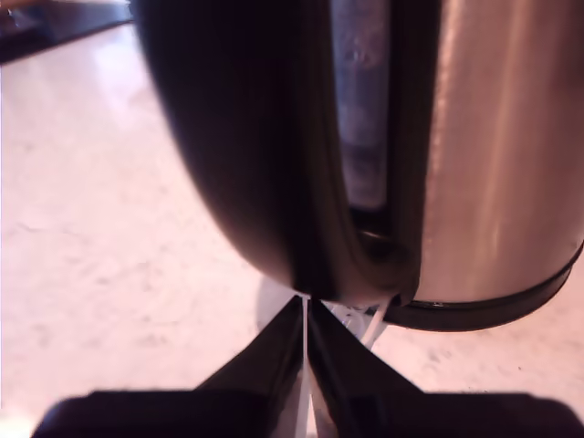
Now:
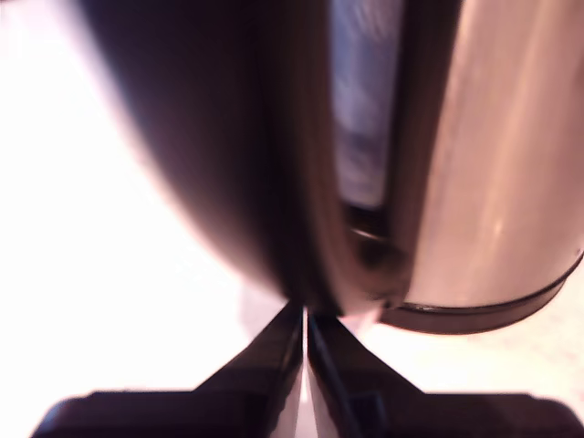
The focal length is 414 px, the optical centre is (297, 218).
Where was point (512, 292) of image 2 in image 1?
[513, 284]
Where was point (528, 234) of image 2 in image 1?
[519, 225]
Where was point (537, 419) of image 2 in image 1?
on the gripper
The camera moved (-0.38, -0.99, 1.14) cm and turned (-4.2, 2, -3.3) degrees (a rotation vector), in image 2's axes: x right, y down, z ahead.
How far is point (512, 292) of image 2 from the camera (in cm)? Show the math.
Match in image 1: (513, 284)
Lens distortion: small
With the camera's turn undone = (513, 284) rotated by (4.2, -2, 3.3) degrees = (490, 264)
Parallax in y = 264 - 292 = -28 px
Pixels from centre = 264 - 218 = 46 px
Depth = (focal length * move down - pixels from centre * move ahead) / parallax = (414 * (-0.99) - 46 * 1.14) / (-28) = (-409.86 - 52.44) / (-28) = -462.3 / (-28) = 16.5 cm
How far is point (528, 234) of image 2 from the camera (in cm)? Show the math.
Match in image 1: (519, 225)
Lens distortion: small
With the camera's turn undone = (519, 225) rotated by (4.2, -2, 3.3) degrees = (501, 207)
Parallax in x = 501 - 528 = -27 px
Pixels from centre = 501 - 297 = 204 px
Depth = (focal length * move right - pixels from centre * move ahead) / parallax = (414 * (-0.38) - 204 * 1.14) / (-27) = (-157.32 - 232.56) / (-27) = -389.88 / (-27) = 14.4 cm
